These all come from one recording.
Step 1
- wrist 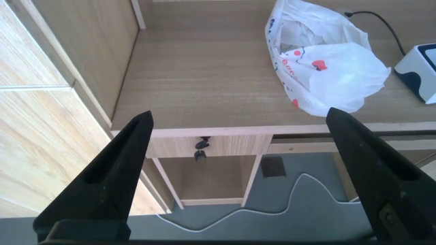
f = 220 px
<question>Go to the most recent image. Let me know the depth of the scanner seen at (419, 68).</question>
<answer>45.9cm</answer>
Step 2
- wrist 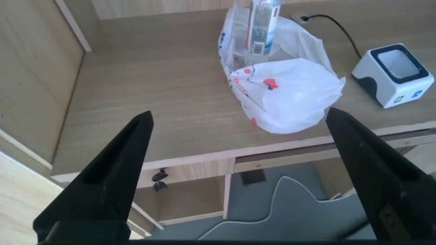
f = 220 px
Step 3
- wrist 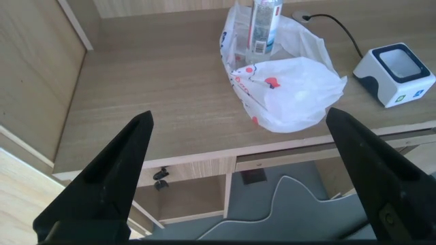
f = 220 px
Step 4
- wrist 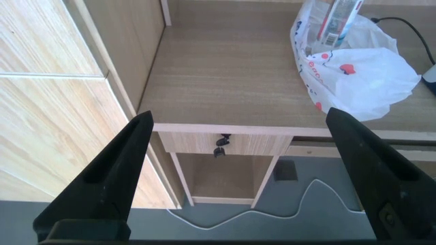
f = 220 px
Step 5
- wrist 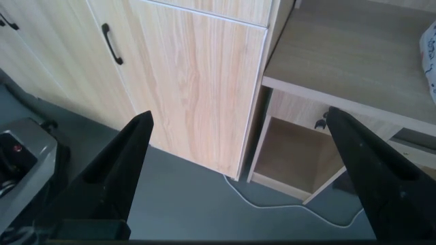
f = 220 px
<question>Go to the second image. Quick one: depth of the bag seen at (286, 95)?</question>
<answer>34.6cm</answer>
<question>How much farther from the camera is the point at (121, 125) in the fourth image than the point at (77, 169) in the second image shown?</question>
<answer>6.6cm</answer>
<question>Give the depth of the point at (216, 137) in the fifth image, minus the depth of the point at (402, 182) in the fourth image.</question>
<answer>70.4cm</answer>
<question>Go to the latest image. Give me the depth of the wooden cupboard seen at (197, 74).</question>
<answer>57.8cm</answer>
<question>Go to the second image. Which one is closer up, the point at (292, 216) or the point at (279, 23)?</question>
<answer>the point at (279, 23)</answer>
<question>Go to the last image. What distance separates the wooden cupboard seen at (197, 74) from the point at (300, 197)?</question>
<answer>74.8cm</answer>
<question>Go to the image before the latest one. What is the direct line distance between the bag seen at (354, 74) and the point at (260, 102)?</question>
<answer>17.0cm</answer>
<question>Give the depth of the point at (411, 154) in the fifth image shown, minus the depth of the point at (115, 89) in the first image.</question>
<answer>9.6cm</answer>
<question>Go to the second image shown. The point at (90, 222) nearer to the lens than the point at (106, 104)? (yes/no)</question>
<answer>yes</answer>
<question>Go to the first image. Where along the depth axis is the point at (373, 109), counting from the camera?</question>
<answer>45.7cm</answer>
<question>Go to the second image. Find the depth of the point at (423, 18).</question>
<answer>66.8cm</answer>
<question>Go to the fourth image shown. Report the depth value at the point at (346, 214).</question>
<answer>102.5cm</answer>
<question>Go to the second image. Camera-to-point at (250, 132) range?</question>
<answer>41.9cm</answer>
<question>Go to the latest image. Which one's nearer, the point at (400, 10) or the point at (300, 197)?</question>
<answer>the point at (400, 10)</answer>
